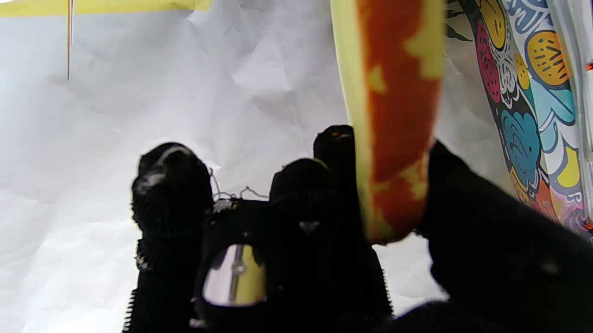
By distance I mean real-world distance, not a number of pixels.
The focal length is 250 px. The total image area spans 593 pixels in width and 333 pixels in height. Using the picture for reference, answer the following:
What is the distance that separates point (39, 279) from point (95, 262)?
103mm

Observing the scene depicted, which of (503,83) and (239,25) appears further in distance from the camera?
(503,83)

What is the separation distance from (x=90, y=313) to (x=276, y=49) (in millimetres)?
843

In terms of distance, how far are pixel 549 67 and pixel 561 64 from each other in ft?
0.12

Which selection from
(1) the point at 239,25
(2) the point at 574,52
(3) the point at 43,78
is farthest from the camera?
(2) the point at 574,52

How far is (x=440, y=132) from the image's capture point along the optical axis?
75.4 cm

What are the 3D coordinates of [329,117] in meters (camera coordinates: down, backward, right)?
(-0.152, -0.746, 0.115)

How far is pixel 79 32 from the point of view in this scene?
1.813 feet

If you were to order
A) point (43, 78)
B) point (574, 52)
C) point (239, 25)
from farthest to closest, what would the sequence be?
point (574, 52) → point (239, 25) → point (43, 78)

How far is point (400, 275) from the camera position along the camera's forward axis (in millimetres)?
705

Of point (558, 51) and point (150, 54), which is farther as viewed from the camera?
point (558, 51)

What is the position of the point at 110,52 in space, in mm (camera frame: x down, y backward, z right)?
(-273, -585, -418)

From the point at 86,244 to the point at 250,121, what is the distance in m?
0.51

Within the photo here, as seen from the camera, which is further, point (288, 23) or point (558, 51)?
point (558, 51)

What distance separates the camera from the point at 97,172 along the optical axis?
58.3 centimetres

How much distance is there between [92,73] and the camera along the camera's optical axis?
573mm

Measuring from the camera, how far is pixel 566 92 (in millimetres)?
819

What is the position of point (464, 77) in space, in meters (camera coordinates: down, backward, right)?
(-0.293, -0.796, 0.553)

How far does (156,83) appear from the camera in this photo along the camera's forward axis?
2.078 feet

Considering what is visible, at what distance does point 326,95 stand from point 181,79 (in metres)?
0.41

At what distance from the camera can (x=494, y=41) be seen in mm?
819

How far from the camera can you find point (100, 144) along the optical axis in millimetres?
582

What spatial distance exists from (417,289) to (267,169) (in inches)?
21.49
